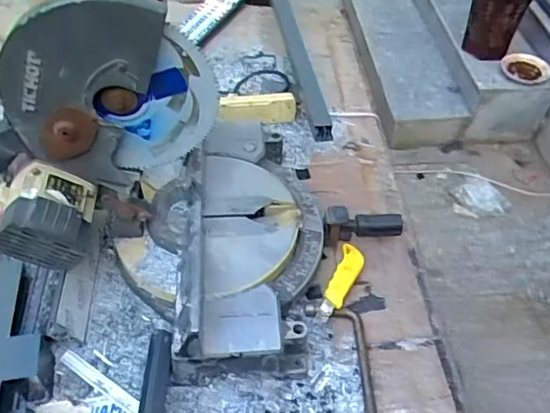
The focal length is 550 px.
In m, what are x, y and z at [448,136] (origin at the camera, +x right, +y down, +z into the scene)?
(0.708, -0.288, 2.230)

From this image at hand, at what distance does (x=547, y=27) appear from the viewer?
90.04 inches

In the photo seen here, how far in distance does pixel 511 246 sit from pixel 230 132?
4.186ft

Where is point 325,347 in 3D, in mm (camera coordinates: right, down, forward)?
(75, 209, 808)

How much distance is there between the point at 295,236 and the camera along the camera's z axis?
0.871 m

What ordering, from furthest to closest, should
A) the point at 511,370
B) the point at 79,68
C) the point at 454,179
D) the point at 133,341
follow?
the point at 454,179
the point at 511,370
the point at 133,341
the point at 79,68

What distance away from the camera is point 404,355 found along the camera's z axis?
801 mm

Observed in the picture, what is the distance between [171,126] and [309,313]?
1.126 feet

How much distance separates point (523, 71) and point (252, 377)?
1.895 m

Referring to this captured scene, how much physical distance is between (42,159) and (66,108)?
0.102 metres

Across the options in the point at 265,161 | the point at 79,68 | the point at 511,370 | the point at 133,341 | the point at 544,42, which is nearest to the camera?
the point at 79,68

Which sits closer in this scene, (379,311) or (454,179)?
(379,311)

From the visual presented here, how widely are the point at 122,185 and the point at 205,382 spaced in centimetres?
30.6

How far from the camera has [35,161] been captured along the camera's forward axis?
2.432 feet

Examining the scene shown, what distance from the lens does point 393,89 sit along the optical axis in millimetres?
2270

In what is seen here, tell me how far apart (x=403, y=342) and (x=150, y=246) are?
410 mm

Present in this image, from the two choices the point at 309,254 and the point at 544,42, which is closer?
the point at 309,254

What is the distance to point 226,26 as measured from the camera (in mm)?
1412

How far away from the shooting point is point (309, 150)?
1112mm

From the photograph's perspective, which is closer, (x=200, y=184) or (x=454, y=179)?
(x=200, y=184)

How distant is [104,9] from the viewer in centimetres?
59.8

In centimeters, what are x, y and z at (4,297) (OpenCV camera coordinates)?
(-40.5, 13.6, 81.6)

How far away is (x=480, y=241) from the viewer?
186.8cm
